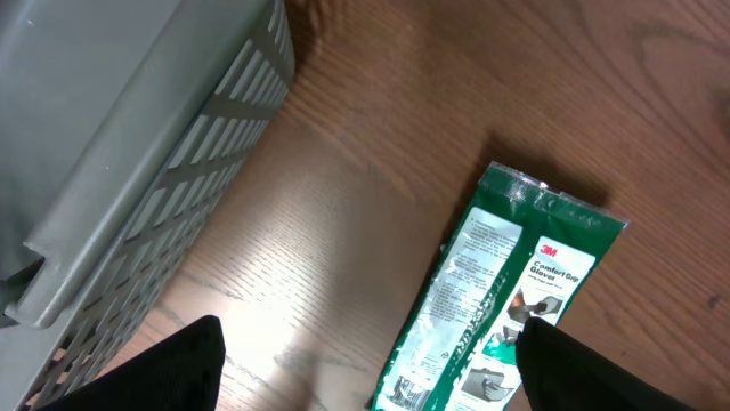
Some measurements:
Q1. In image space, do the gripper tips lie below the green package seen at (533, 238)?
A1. Yes.

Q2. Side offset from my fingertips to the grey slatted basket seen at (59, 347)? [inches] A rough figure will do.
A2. Should be 6 in left.

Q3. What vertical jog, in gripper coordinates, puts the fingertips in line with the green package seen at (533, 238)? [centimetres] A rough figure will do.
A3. For the arm to point straight at the green package seen at (533, 238), its up/down shift in the gripper's frame is 10 cm down.

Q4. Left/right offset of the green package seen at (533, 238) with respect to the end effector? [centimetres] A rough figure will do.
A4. Roughly 15 cm right for the green package seen at (533, 238).

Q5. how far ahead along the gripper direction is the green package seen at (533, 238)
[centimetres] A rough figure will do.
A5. Roughly 22 cm ahead of the tips.

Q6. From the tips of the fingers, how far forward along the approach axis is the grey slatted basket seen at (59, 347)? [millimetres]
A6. 57 mm ahead.

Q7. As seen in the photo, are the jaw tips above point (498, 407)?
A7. Yes.

